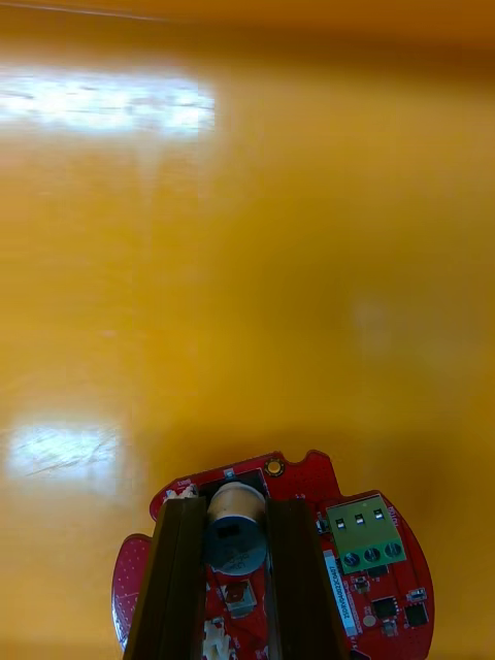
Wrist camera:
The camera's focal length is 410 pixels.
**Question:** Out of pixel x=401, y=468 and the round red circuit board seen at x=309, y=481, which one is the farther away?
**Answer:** pixel x=401, y=468

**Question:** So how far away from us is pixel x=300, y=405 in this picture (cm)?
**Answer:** approximately 13.1 cm

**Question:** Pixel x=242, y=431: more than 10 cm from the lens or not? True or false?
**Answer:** true

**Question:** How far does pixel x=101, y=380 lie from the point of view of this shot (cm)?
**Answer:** approximately 12.7 cm

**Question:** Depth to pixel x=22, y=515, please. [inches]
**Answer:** approximately 5.7 in

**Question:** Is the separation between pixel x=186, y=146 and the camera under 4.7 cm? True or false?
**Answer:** false

